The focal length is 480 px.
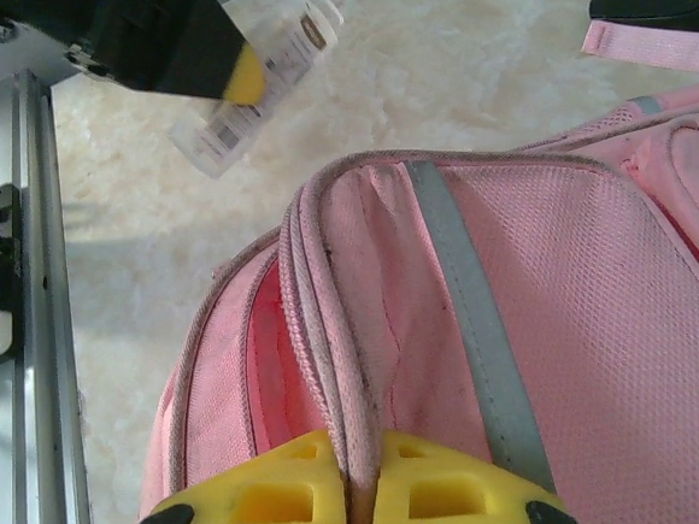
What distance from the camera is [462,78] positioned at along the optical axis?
0.406 meters

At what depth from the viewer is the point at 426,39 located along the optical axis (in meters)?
0.444

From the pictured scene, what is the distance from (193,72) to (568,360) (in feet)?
0.750

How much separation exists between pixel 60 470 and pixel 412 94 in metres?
0.389

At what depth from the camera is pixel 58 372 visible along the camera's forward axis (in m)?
0.348

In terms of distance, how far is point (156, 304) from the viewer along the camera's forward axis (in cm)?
35.6

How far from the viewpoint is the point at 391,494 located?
66mm

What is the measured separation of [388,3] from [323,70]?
110mm

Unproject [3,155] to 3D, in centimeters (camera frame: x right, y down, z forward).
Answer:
(-37.4, -11.4, 50.8)

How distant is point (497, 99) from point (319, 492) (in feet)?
1.243

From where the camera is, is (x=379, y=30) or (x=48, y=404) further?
(x=379, y=30)

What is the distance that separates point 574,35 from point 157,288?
400 millimetres

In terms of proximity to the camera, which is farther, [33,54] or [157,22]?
[33,54]

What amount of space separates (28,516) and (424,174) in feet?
1.088

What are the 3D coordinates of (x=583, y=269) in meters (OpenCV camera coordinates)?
(0.074, 0.002, 0.150)

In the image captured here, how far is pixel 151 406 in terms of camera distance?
0.313 meters

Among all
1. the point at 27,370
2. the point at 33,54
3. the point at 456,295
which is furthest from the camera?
the point at 33,54

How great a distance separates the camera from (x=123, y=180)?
1.441ft

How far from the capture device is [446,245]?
136mm

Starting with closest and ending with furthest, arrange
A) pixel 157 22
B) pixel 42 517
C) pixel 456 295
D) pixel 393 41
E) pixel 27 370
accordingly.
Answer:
pixel 456 295 → pixel 157 22 → pixel 42 517 → pixel 27 370 → pixel 393 41

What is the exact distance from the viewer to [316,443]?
3.22 inches

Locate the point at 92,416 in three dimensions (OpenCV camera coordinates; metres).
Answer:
(-0.177, 0.106, 0.319)

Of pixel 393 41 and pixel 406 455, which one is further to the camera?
pixel 393 41
